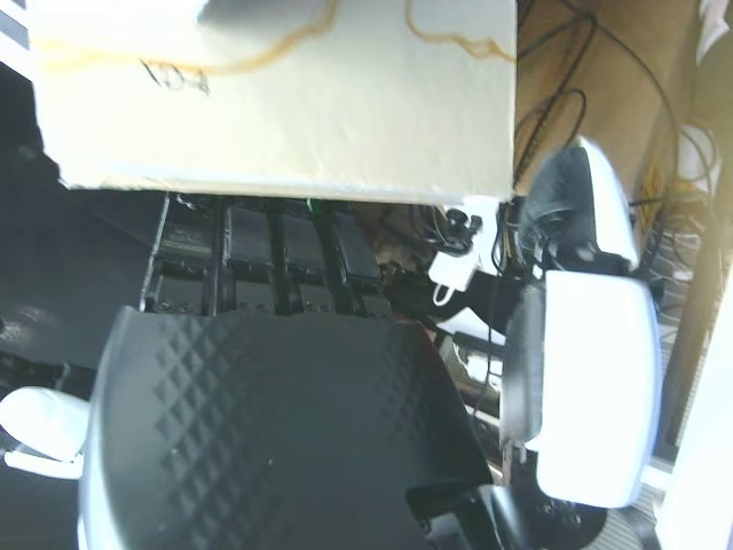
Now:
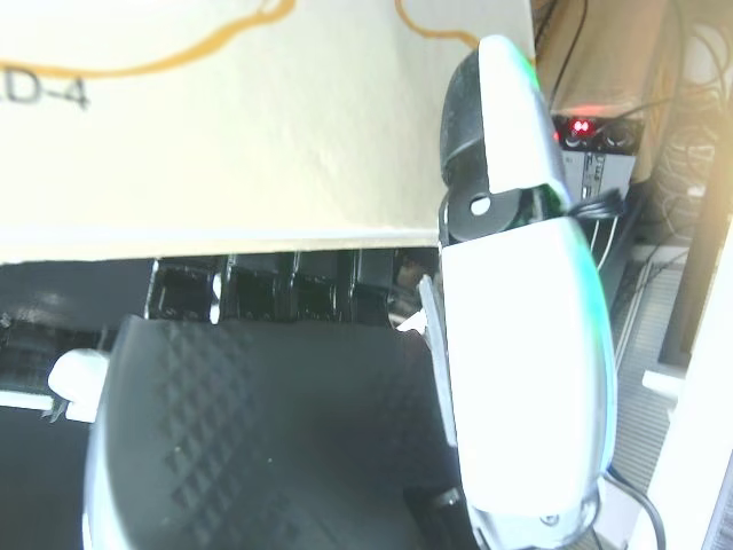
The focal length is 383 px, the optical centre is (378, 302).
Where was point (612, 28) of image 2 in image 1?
[607, 126]
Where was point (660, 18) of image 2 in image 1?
[652, 122]
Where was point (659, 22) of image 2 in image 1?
[651, 125]
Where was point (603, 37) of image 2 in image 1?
[598, 134]
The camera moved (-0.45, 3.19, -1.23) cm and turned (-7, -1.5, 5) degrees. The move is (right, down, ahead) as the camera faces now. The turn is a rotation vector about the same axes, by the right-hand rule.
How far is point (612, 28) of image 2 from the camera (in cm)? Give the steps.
Same point in image 1: (607, 126)
Lens distortion: too large to triangulate
Estimated depth ~ 48.1 cm
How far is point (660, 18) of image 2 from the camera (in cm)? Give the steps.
Same point in image 1: (652, 122)
Lens distortion: too large to triangulate
Estimated depth ~ 46.5 cm
